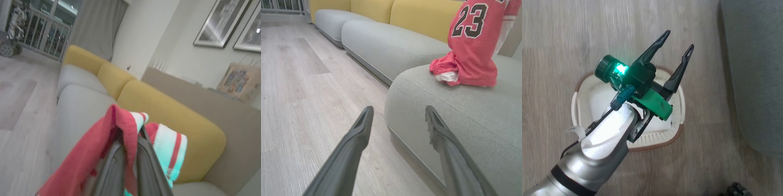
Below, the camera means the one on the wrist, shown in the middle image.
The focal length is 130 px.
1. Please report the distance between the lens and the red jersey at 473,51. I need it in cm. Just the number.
34.9
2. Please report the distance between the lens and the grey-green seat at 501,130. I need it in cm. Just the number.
28.9
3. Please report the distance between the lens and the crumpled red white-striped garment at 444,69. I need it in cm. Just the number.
38.5
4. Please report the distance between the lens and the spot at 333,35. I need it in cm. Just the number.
163.5
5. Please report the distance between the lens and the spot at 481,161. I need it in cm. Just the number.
29.4
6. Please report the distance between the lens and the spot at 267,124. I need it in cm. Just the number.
65.3
